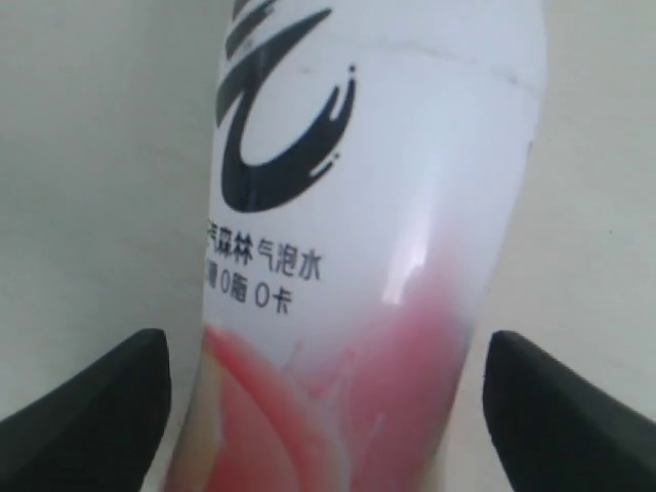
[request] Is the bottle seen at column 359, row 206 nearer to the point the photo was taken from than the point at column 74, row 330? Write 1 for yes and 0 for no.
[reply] 1
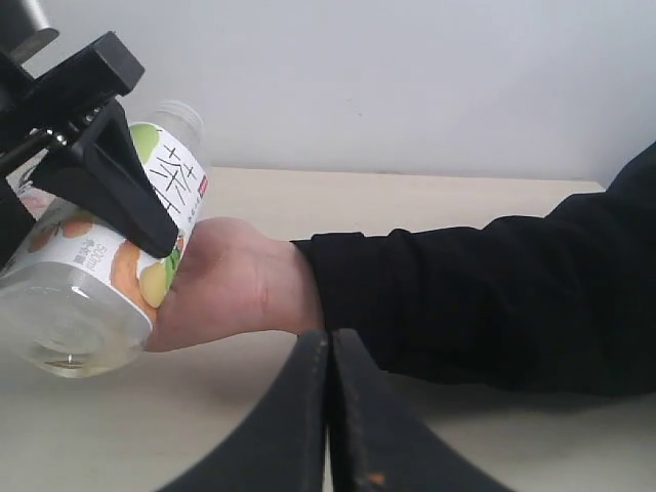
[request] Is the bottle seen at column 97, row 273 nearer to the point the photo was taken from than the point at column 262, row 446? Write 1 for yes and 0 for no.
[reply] 0
